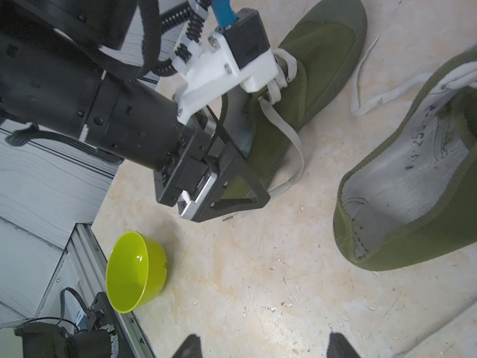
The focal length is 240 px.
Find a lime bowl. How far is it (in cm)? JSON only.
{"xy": [136, 271], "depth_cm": 40.7}
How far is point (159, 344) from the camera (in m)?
0.367
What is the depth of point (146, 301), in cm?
34.5
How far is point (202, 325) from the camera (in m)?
0.329
